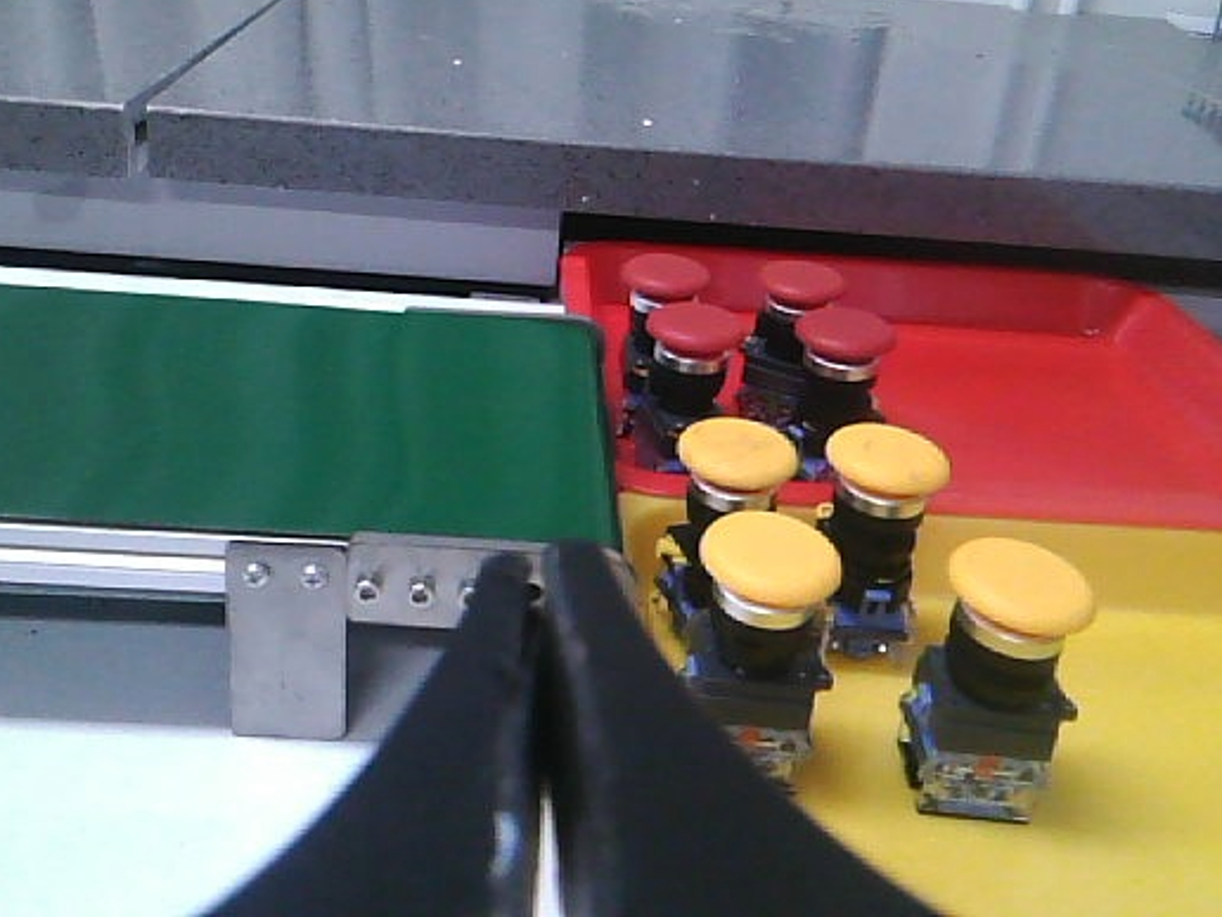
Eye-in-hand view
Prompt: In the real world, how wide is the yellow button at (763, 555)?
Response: Probably around 37 millimeters.

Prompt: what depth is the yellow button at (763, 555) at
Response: 317 millimeters or so.

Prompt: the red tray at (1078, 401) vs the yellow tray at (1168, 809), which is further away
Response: The red tray is farther.

